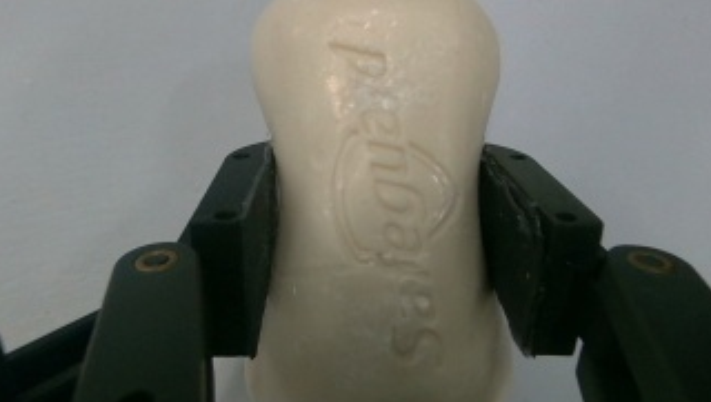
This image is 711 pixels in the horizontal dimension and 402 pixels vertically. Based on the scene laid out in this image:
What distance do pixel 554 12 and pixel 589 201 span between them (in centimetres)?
5.7

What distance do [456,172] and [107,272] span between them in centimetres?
9.2

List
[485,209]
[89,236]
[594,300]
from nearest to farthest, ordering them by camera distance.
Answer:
[594,300]
[485,209]
[89,236]

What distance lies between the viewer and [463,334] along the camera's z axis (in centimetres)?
9.0

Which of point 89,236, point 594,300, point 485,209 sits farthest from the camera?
point 89,236

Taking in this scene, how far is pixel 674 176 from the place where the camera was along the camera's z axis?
0.141 metres

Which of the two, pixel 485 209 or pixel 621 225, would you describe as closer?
pixel 485 209

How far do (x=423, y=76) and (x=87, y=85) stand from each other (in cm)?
9.1

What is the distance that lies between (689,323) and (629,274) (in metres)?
0.011

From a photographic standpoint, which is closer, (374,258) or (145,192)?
(374,258)

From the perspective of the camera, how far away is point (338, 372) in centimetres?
8.7

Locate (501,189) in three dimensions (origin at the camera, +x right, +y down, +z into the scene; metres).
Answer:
(0.027, -0.002, 0.092)

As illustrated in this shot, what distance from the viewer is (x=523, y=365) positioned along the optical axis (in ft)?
0.432

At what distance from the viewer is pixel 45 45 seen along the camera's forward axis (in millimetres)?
126

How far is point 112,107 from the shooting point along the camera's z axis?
4.99 inches

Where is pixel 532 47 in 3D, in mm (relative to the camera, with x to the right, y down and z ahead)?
(51, -45, 141)

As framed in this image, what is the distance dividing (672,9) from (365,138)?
0.393 ft

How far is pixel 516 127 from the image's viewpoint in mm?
138

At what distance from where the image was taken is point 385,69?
9.2cm

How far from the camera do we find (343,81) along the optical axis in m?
0.091

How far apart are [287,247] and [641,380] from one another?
6.1 centimetres

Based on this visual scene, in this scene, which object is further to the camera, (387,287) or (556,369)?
(556,369)

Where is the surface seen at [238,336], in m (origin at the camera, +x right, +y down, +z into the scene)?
(-0.020, 0.023, 0.081)
